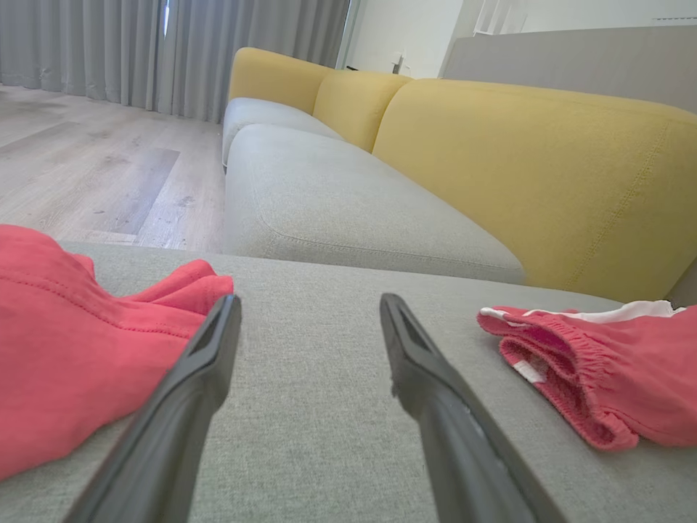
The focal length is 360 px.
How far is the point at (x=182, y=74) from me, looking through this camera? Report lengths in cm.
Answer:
293.8cm
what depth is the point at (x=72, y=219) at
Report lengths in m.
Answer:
1.015m
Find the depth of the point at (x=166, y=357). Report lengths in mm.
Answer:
175mm
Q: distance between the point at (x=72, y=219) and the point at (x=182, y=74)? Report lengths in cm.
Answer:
248.5cm
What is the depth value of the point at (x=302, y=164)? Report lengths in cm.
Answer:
85.7cm
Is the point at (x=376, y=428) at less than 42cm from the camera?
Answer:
Yes
